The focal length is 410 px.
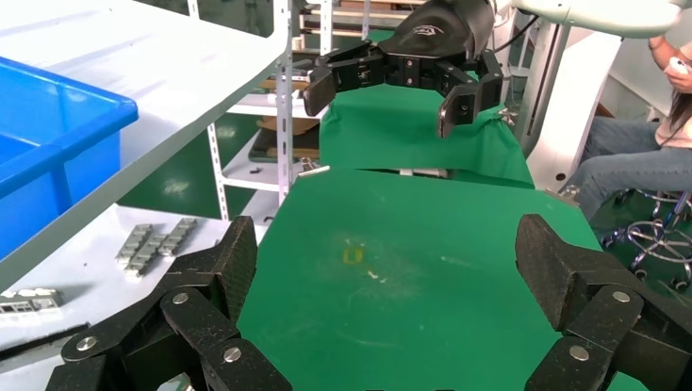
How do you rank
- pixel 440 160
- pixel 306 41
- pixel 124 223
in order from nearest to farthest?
pixel 124 223 → pixel 440 160 → pixel 306 41

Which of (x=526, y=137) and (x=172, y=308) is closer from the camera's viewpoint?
(x=172, y=308)

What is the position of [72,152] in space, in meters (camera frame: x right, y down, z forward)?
(-0.187, -0.030, 0.283)

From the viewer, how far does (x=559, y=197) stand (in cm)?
86.2

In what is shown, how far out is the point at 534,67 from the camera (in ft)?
5.96

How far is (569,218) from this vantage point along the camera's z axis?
80.0 cm

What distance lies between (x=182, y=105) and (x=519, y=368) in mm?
531

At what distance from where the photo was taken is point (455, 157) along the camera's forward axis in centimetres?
137.4

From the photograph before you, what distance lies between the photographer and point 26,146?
1.248 ft

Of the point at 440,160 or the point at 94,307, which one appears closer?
the point at 94,307

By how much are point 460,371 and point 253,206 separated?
155.4 centimetres

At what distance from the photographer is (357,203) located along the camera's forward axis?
2.704ft

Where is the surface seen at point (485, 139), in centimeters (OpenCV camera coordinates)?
(45.6, -18.2, 133.4)

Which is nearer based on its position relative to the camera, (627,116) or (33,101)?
(33,101)

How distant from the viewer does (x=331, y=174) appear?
0.92 metres

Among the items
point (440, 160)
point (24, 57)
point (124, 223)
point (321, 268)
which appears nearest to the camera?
point (24, 57)

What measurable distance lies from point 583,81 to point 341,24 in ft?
4.79

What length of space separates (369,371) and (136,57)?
52.3 centimetres

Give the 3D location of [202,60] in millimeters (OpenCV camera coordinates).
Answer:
(-209, -196, 602)

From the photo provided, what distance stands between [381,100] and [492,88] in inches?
43.70

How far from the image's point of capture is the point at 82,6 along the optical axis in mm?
666

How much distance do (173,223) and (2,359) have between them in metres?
0.40

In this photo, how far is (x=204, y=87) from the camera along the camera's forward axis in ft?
1.75
